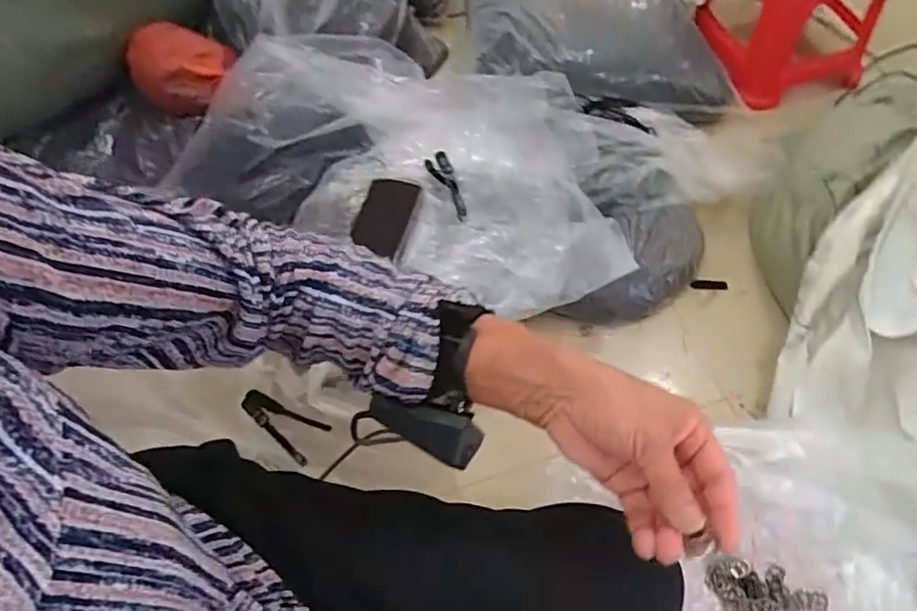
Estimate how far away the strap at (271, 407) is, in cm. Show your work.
Edges: (241, 402), (331, 430)
Actual span ≈ 13.2 cm
Span in the image = √((331 − 241)² + (430 − 402)²) = 94 px
Focal length ≈ 600 px
Depth = focal length × actual span ÷ span in the image = 600 × 13.2 ÷ 94 = 84.3 cm
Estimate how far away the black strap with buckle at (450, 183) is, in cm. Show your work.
Edges: (427, 159), (465, 218)
Actual span ≈ 10.5 cm
Span in the image = √((465 − 427)² + (218 − 159)²) = 70 px
Depth = focal length × actual span ÷ span in the image = 600 × 10.5 ÷ 70 = 90.0 cm
